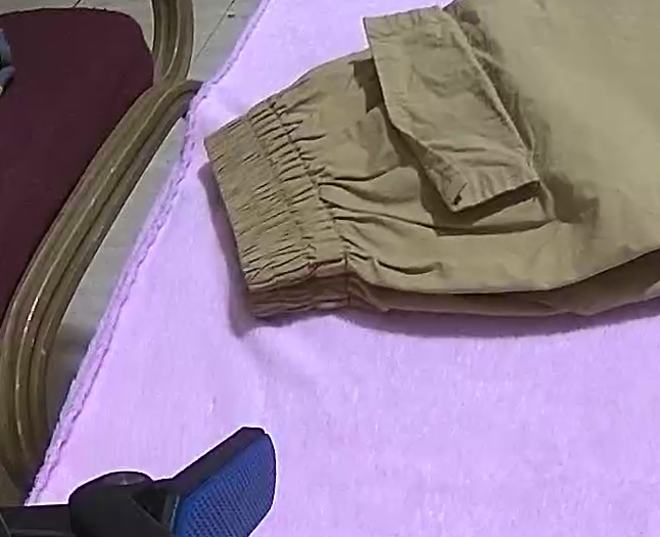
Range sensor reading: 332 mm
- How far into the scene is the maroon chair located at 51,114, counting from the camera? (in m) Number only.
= 0.436
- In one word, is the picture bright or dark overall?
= Bright
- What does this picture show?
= It shows a khaki garment with an elastic cuff lying on a light purple fabric, with a gripper's blue pad near the bottom left.
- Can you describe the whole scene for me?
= A khaki garment with a gathered elastic cuff and a flap lies on a soft pinkish-purple cloth. A black gripper finger with a blue textured pad reaches in from the lower left. On the left side there is also a maroon padded surface beside a curved, brownish-gold frame, with pale floor visible behind it.
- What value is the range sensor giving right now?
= The range sensor reads 332 mm.
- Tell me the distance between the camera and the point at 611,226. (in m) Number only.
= 0.282
